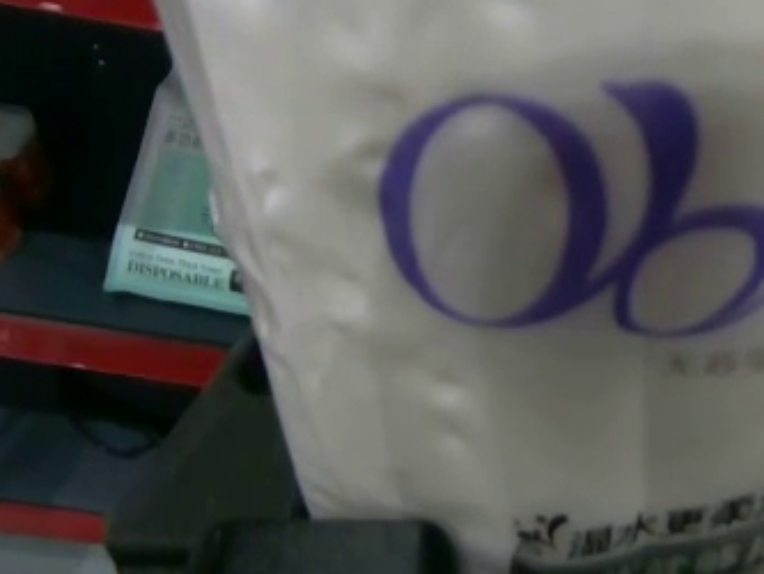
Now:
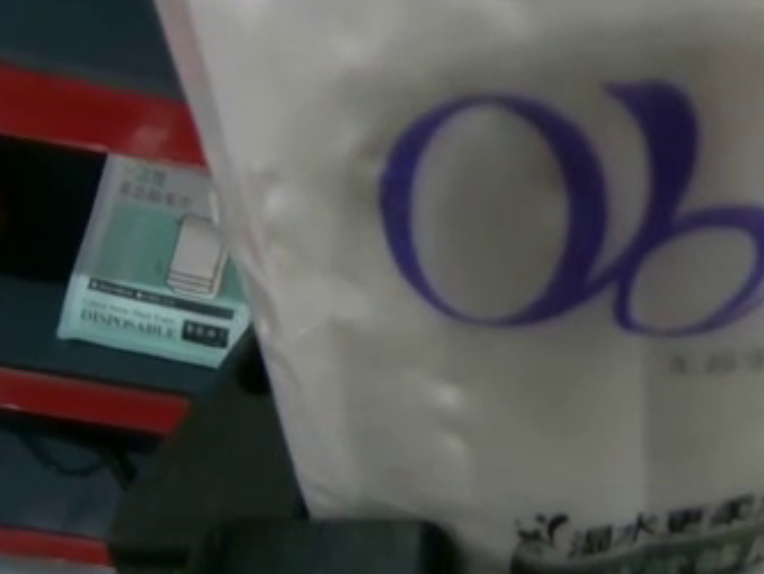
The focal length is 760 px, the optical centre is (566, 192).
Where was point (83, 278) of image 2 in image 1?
[129, 229]
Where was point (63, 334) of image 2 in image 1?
[109, 287]
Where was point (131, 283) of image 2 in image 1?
[178, 232]
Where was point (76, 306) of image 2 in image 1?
[123, 258]
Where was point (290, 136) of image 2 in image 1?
moved
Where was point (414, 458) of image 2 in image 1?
moved
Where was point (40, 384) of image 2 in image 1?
[87, 338]
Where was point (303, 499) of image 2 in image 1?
on the gripper
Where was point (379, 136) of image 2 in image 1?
moved
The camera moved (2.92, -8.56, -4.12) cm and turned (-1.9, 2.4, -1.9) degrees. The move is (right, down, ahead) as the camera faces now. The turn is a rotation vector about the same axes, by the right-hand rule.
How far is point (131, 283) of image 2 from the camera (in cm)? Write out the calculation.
Same point in image 1: (178, 232)
Lens distortion: small
Corrected for the turn = (178, 232) rotated by (1.9, -2.4, 1.9) degrees = (137, 194)
Parallax in y = 194 - 283 = -89 px
Pixels from centre = 194 - 192 = 2 px
Depth = (focal length * move down - pixels from centre * move ahead) / parallax = (760 * (-8.56) - 2 * (-4.12)) / (-89) = (-6505.6 - (-8.24)) / (-89) = -6497.36 / (-89) = 73.0 cm
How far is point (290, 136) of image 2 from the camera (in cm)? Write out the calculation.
Same point in image 1: it moved, so can't triangulate
Estimated depth ~ 5.2 cm
